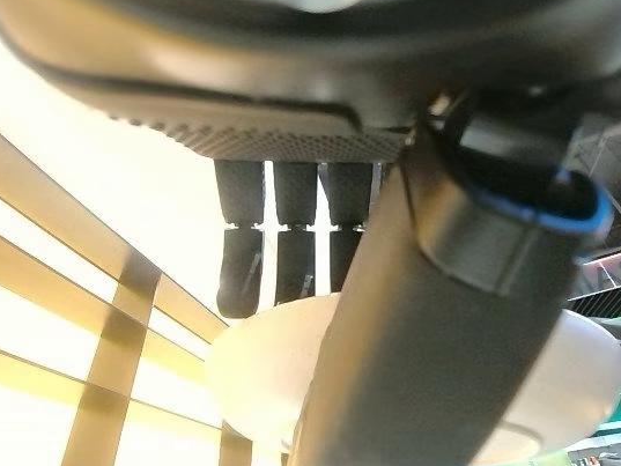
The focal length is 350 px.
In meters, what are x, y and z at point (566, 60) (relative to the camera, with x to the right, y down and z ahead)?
(0.035, -0.023, 0.047)

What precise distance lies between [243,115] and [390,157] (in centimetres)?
3.6

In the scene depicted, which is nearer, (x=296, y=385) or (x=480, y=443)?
(x=480, y=443)

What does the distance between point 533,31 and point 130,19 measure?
2.06 inches

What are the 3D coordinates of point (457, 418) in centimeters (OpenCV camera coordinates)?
(2.8, 3.5, 6.2)

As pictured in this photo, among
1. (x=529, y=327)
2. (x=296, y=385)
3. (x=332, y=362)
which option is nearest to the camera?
(x=529, y=327)

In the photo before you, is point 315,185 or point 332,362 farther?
point 315,185

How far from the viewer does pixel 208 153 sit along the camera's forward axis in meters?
0.089

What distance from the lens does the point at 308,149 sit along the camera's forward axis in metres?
0.086

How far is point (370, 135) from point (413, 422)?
0.058 metres

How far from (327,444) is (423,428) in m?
0.023

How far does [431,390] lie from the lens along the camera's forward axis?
6.1cm

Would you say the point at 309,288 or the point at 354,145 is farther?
the point at 309,288

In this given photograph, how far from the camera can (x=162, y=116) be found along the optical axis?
0.216 ft

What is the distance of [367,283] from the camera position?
0.209ft

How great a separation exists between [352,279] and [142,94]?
48 millimetres

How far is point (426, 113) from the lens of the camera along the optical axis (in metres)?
0.057

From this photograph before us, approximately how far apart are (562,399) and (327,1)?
14.5 cm

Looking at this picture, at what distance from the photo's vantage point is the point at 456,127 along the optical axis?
0.054m

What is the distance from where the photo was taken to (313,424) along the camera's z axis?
0.079 meters

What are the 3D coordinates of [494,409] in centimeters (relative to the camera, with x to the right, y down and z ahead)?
(3.4, 3.3, 6.0)

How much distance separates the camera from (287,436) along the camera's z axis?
12.3 cm

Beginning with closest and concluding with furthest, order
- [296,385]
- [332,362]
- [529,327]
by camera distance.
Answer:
[529,327] < [332,362] < [296,385]
